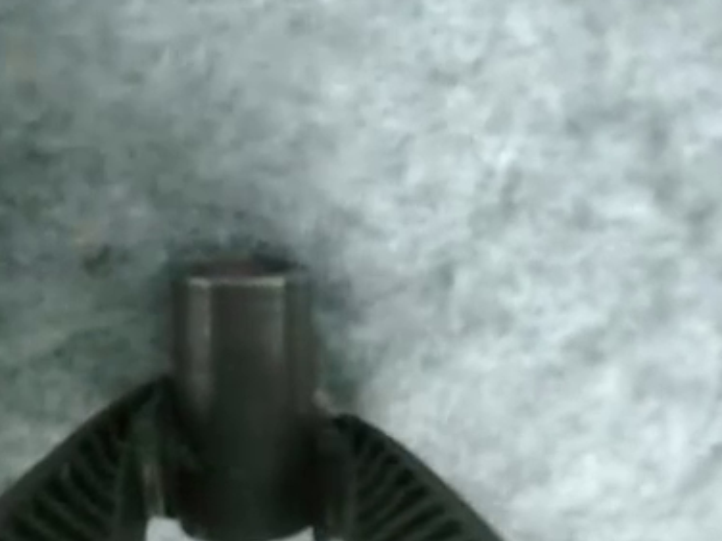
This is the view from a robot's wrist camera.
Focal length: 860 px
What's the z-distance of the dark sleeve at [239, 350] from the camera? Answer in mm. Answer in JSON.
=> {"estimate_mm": 101}
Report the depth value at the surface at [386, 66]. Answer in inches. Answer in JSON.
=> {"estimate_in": 4.3}
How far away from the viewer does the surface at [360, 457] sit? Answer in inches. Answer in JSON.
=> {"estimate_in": 4.2}
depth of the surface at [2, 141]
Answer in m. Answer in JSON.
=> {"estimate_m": 0.110}
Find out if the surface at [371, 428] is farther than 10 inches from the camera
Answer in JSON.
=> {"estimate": false}
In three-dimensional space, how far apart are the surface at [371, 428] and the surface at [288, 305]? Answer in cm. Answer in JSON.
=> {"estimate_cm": 2.2}
